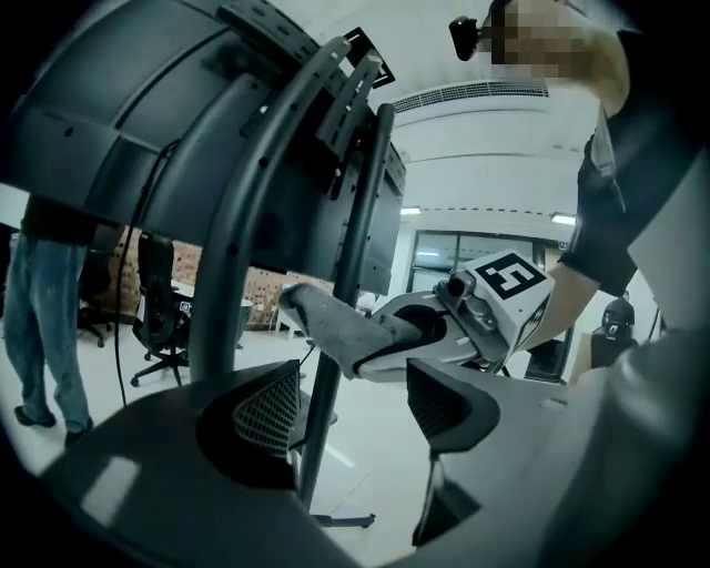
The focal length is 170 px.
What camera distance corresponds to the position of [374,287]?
0.58 meters

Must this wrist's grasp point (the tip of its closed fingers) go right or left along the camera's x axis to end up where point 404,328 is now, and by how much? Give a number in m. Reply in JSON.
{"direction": "right", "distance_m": 0.037}

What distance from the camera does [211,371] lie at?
13.2cm

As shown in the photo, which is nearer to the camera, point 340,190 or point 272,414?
point 272,414

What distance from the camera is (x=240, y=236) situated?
5.56 inches

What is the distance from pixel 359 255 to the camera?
0.31m

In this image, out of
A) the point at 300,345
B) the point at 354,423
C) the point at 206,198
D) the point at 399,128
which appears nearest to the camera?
the point at 206,198

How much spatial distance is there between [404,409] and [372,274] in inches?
60.65

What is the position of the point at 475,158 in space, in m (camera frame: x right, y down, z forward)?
(1.352, -1.372, 1.382)

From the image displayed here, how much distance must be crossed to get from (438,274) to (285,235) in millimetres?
3712

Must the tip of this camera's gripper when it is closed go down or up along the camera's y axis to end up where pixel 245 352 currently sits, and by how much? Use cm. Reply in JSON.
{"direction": "down", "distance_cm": 78.1}

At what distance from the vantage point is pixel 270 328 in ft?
8.63

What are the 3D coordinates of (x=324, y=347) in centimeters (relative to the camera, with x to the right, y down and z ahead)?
(-2.3, 5.3, 12.6)

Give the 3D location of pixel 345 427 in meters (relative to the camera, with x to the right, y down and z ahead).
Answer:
(-0.065, 1.107, 1.023)

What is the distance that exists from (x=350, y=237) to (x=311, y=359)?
2049mm

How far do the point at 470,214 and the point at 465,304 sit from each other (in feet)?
12.26

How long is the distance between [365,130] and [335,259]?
33.8 cm

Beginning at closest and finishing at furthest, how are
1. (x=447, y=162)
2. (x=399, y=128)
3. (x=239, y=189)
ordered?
(x=239, y=189)
(x=399, y=128)
(x=447, y=162)

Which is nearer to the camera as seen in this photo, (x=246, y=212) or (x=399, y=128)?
(x=246, y=212)

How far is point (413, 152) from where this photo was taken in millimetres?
1576

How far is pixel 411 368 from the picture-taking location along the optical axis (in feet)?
0.26

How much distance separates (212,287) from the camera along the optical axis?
0.13 meters

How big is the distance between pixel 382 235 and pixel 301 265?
40.4 centimetres

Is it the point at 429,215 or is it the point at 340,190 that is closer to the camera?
the point at 340,190

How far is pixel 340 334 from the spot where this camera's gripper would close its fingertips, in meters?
0.03

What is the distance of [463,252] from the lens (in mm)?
3248

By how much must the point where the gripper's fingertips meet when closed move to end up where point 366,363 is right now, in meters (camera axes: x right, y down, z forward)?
(0.002, 0.014, 0.017)
